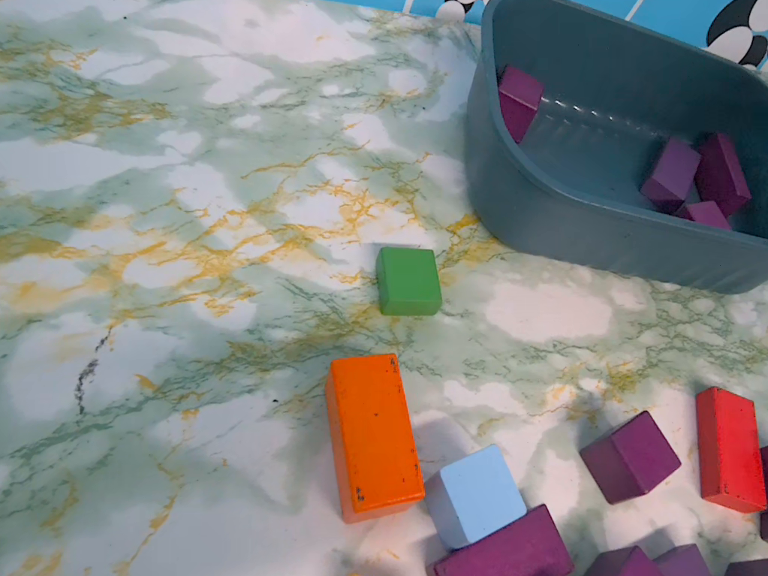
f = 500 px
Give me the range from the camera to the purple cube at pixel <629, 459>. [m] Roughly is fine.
0.24 meters.

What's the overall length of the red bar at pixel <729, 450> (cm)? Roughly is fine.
6 centimeters.

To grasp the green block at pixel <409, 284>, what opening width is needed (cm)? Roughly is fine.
3 centimeters.

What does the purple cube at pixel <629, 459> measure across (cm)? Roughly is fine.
4 centimeters.

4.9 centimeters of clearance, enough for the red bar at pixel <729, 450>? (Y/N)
Y.

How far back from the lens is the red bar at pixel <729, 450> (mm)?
280 millimeters.

